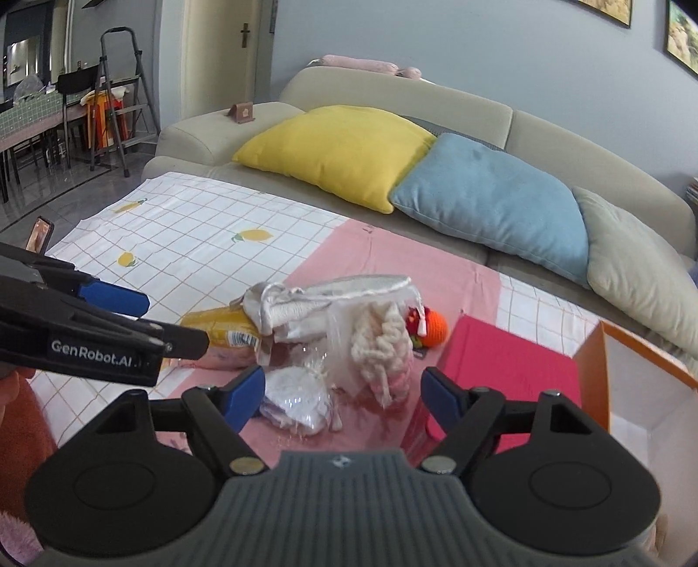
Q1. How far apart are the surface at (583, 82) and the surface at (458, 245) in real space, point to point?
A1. ~1102mm

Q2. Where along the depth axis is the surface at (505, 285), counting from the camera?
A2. ~493mm

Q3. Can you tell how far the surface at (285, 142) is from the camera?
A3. ~680mm

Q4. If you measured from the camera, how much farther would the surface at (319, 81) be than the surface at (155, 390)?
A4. ~928mm

